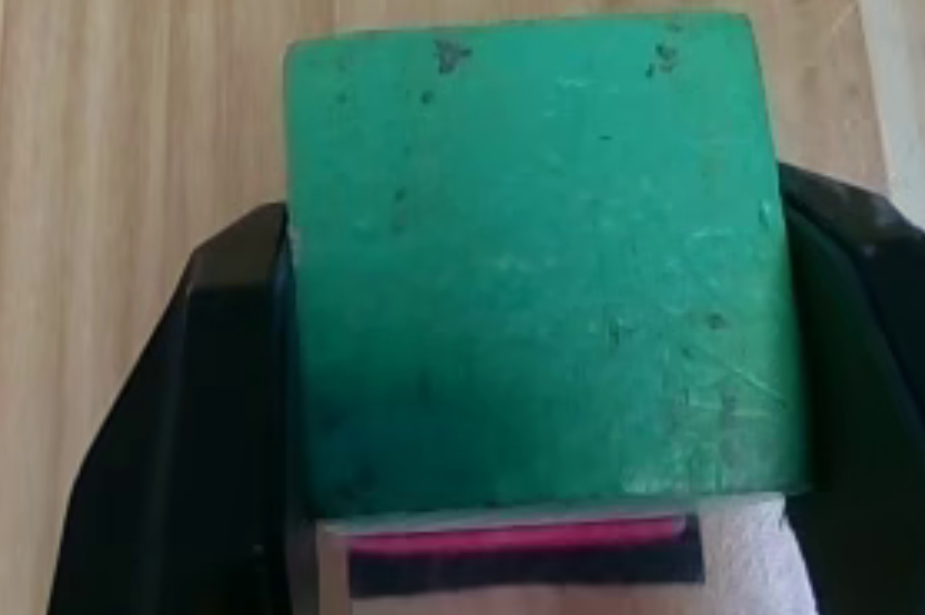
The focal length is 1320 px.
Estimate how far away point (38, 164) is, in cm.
21.4
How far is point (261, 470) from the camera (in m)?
0.087
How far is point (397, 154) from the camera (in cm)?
10.7
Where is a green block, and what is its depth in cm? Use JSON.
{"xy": [544, 267], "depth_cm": 10.4}
